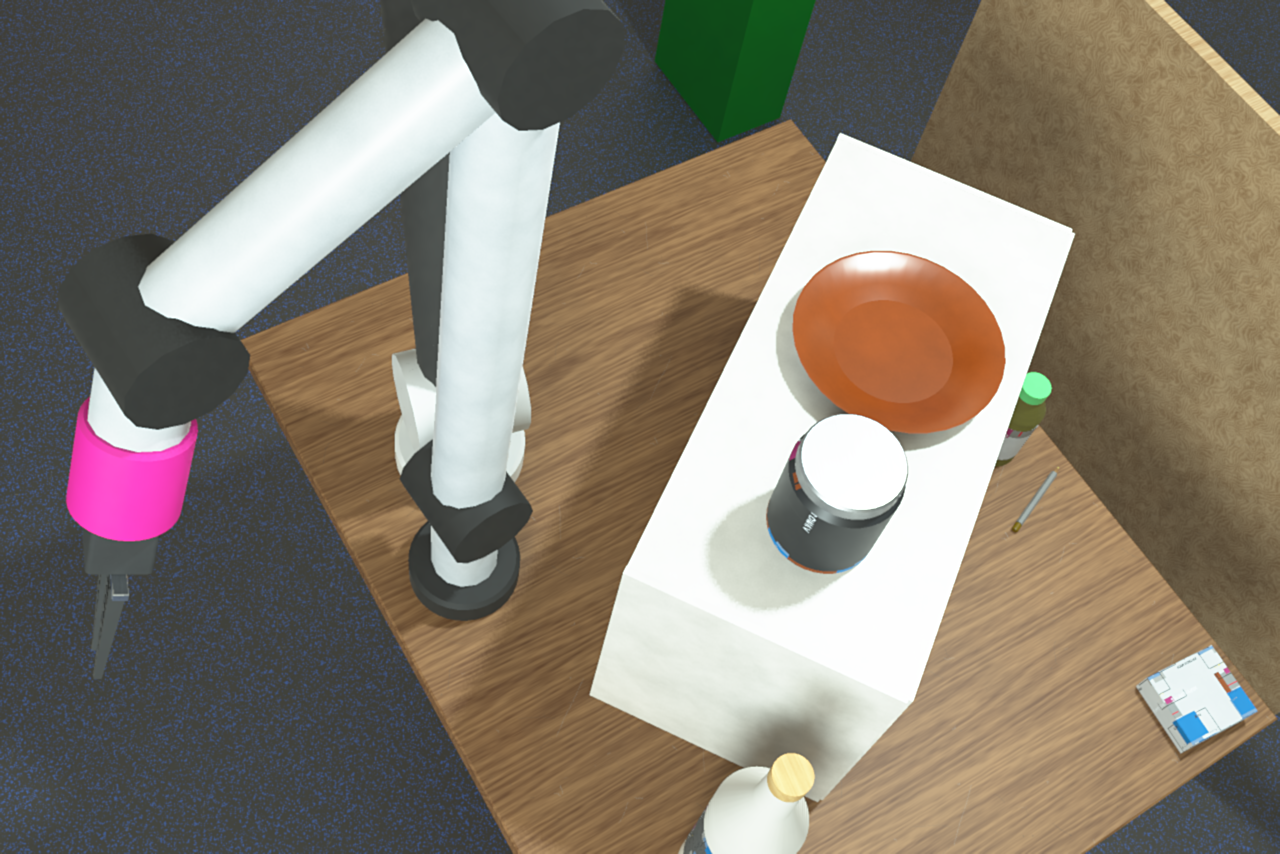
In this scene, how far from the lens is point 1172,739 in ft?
4.329

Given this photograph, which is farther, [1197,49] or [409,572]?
[1197,49]

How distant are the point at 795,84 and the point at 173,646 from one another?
1.499m

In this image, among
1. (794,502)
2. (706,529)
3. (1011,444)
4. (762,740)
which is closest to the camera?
(794,502)

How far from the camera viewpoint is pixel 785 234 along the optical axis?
1.572m

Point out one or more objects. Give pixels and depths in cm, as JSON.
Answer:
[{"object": "box", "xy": [1196, 698], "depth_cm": 131.7}, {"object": "pencil", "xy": [1035, 500], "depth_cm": 142.8}]

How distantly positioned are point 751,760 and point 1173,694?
1.384ft

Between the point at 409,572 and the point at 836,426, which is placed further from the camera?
the point at 409,572

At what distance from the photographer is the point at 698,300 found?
151.1 cm

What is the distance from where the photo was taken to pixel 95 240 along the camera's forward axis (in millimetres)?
2223

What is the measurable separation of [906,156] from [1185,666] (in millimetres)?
1402

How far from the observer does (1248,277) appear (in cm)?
151.8

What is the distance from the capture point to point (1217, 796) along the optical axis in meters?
1.985

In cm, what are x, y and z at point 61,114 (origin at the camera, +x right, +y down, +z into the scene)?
(-98.7, -53.3, 234.0)

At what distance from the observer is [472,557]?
3.863 feet

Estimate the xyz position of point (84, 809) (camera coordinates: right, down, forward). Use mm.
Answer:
(-724, 498, 1787)

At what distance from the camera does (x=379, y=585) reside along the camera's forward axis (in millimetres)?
1302

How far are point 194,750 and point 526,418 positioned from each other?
880mm
